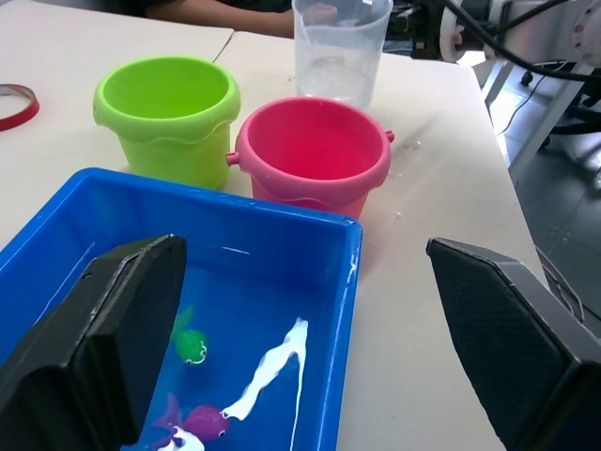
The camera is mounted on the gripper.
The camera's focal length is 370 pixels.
With axes x right, y up, z backward, give the vector in cm that goes from the camera to the pink fish.
(-4.7, -10.1, -18.8)

